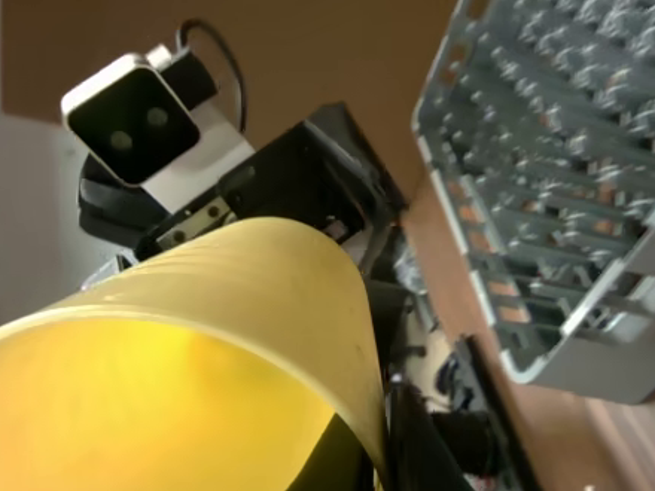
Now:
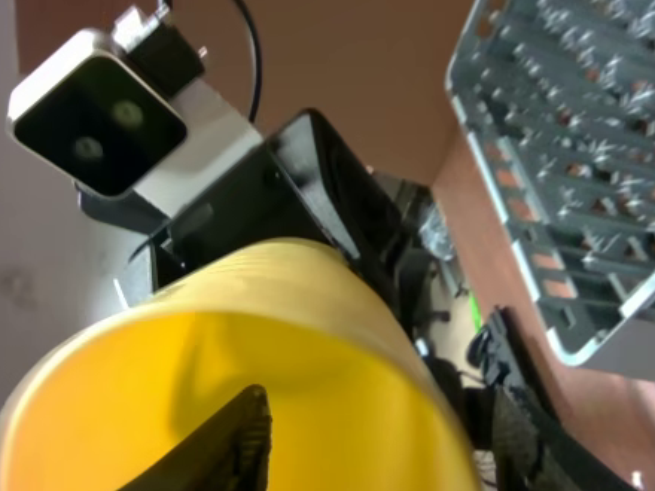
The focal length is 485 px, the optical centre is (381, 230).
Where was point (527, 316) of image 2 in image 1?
[488, 342]
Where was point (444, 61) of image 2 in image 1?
[411, 106]
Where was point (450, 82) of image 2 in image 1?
[417, 123]
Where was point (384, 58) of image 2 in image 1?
[356, 101]
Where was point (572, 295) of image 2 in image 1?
[525, 320]
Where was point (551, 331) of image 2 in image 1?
[505, 352]
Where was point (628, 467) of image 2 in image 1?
[582, 482]
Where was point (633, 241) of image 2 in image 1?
[580, 270]
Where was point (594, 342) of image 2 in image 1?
[541, 360]
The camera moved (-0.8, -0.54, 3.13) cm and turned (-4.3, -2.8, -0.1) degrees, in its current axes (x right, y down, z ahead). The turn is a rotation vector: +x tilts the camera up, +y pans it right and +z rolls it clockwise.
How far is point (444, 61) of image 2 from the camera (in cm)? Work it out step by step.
In image 1: (411, 106)
Lens distortion: small
Corrected for the turn = (411, 106) rotated by (4.3, 2.8, 0.1) degrees = (436, 66)
Disparity in x = 436 − 444 = -8 px, too small to triangulate
Depth by eye ≈ 82.4 cm
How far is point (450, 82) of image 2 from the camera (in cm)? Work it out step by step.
In image 1: (417, 123)
Lens distortion: small
Corrected for the turn = (417, 123) rotated by (4.3, 2.8, 0.1) degrees = (442, 84)
Disparity in x = 442 − 450 = -8 px, too small to triangulate
Depth by eye ≈ 65.6 cm
